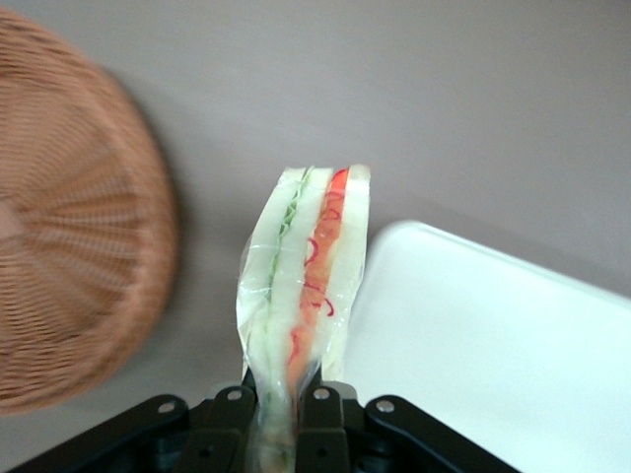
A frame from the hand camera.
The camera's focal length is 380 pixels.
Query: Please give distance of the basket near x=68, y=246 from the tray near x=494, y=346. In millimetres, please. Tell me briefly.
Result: The estimated distance from the tray near x=494, y=346 to the basket near x=68, y=246 is 377 millimeters.
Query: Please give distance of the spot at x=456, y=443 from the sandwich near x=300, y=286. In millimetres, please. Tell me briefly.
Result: The estimated distance from the sandwich near x=300, y=286 to the spot at x=456, y=443 is 71 millimeters.
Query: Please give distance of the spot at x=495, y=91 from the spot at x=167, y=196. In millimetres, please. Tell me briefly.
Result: The estimated distance from the spot at x=167, y=196 to the spot at x=495, y=91 is 270 millimeters.
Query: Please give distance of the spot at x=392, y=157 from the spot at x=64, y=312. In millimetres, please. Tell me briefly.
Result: The estimated distance from the spot at x=64, y=312 to the spot at x=392, y=157 is 302 millimeters.
